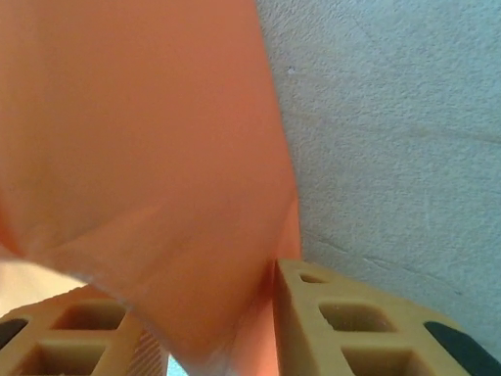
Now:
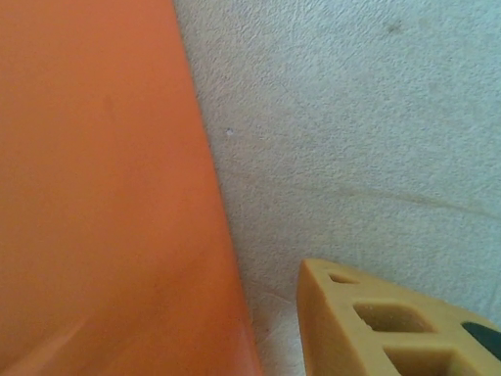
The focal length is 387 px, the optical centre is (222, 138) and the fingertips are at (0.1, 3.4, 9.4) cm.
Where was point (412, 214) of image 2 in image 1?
[491, 157]
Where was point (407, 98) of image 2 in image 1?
[496, 27]
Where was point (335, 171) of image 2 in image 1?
[405, 110]
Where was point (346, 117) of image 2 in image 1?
[423, 51]
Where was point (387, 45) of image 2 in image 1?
out of view
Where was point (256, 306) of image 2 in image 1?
[308, 256]
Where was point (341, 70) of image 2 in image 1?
out of view
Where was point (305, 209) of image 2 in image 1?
[370, 151]
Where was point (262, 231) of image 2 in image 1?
[320, 176]
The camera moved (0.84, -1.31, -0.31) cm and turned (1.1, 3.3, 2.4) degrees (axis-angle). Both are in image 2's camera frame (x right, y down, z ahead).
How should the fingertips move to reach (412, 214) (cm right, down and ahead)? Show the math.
Match in image 1: (491, 157)
Lens distortion: small
With the camera's turn undone = (491, 157) rotated by (-1.1, -3.3, -2.4) degrees = (460, 153)
Parallax in y = 153 − 214 = -61 px
Pixels from centre = 153 − 138 = 15 px
Depth = (focal length × move down − pixels from centre × move ahead) ÷ parallax = (387 × (-1.31) − 15 × (-0.31)) ÷ (-61) = (-506.97 − (-4.65)) ÷ (-61) = -502.32 ÷ (-61) = 8.2 cm
Right of the camera = (x − centre x) × depth ÷ focal length = (412 − 222) × 8.2 ÷ 387 = 4.0 cm
Down from the camera = (y − centre y) × depth ÷ focal length = (214 − 138) × 8.2 ÷ 387 = 1.6 cm
Offset = (right, down, depth) − fingertips = (4.0, 1.6, 8.2) − (0.1, 3.4, 9.4) = (3.9, -1.8, -1.2) cm
Between the fingers? no
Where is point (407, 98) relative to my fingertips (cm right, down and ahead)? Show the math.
Match in image 1: (496, 27)
Lens distortion: small
With the camera's turn undone = (496, 27) rotated by (-1.1, -3.3, -2.4) degrees = (458, 29)
Parallax in y = 29 − 98 = -69 px
Pixels from centre = 29 − 138 = -109 px
Depth = (focal length × move down − pixels from centre × move ahead) ÷ parallax = (387 × (-1.31) − (-109) × (-0.31)) ÷ (-69) = (-506.97 − 33.79) ÷ (-69) = -540.76 ÷ (-69) = 7.8 cm
Right of the camera = (x − centre x) × depth ÷ focal length = (407 − 222) × 7.8 ÷ 387 = 3.7 cm
Down from the camera = (y − centre y) × depth ÷ focal length = (98 − 138) × 7.8 ÷ 387 = -0.8 cm
Offset = (right, down, depth) − fingertips = (3.7, -0.8, 7.8) − (0.1, 3.4, 9.4) = (3.6, -4.2, -1.6) cm
Between the fingers? no
